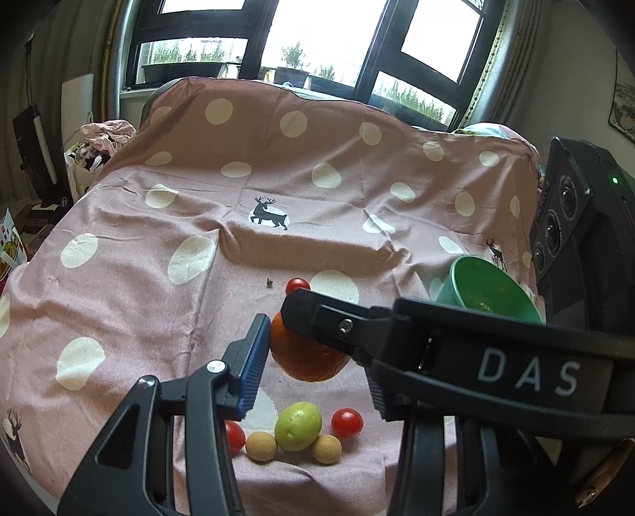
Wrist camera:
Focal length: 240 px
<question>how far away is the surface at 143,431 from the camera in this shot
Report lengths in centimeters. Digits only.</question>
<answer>4.1</answer>
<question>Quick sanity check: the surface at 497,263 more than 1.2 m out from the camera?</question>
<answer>No</answer>
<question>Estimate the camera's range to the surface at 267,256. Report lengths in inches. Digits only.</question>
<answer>12.3</answer>
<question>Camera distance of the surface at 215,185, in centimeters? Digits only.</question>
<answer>42.1</answer>
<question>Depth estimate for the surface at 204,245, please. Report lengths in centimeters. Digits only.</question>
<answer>26.8</answer>
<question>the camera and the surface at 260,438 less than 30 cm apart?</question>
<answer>Yes</answer>
